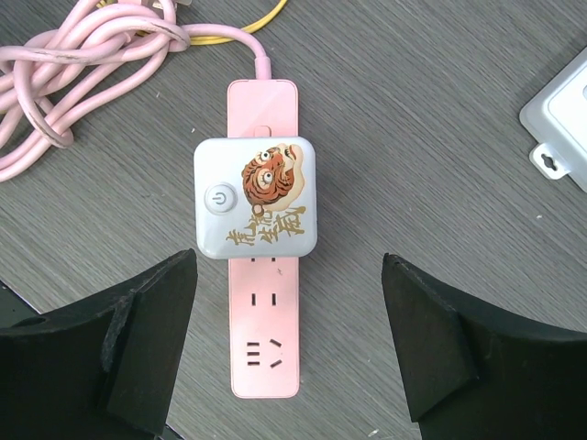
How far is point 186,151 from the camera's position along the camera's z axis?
248 mm

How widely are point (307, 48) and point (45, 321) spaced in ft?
0.746

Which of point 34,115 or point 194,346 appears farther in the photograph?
point 194,346

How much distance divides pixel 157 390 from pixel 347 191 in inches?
6.93

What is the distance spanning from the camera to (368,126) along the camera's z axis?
247mm

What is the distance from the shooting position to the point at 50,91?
223 millimetres

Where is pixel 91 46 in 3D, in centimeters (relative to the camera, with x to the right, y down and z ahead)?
(-11.8, -10.1, 20.6)

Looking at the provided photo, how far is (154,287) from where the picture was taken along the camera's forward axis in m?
0.105

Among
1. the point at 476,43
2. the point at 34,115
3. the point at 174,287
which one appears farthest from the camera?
the point at 476,43

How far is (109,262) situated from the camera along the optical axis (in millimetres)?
252

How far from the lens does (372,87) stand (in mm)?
246

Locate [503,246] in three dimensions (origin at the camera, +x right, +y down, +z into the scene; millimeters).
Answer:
(146, 19, 250)

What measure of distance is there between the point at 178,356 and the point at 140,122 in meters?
0.179

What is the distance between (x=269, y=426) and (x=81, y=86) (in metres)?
0.266

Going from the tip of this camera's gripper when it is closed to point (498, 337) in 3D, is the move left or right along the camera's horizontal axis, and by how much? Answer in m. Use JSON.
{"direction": "right", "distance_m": 0.040}

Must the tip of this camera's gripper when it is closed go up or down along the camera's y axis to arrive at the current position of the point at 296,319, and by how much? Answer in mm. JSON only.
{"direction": "down", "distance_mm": 45}

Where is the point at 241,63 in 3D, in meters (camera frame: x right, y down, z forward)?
(-0.036, -0.107, 0.245)

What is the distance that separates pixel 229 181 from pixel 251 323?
10.3cm

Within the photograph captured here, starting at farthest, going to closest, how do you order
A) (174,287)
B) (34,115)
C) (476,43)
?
(476,43) > (34,115) > (174,287)

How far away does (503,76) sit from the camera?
0.803 ft

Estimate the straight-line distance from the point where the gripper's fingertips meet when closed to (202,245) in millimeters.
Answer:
44

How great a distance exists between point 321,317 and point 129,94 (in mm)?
205

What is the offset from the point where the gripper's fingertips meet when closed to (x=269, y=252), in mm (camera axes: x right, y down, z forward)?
(-9, -3, 17)

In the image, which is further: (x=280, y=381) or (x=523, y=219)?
(x=523, y=219)

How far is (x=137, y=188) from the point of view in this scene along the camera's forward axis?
25.0 cm

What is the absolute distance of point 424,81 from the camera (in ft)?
0.805

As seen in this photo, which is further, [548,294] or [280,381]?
[548,294]
